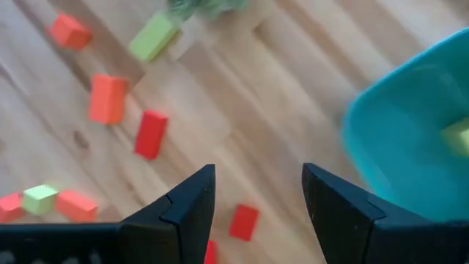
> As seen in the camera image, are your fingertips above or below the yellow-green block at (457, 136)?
In the camera image, the fingertips are below the yellow-green block at (457, 136).
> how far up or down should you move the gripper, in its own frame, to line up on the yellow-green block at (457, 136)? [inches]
Move 1.2 in down.
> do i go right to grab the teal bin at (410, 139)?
Yes
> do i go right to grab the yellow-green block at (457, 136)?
Yes
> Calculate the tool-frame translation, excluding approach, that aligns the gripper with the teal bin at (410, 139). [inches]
Shift 7.1 in right and 1.7 in down.
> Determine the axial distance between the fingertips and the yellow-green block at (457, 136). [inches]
The yellow-green block at (457, 136) is 4.8 in ahead.
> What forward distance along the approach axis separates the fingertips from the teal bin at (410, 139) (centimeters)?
The teal bin at (410, 139): 14.7 cm.
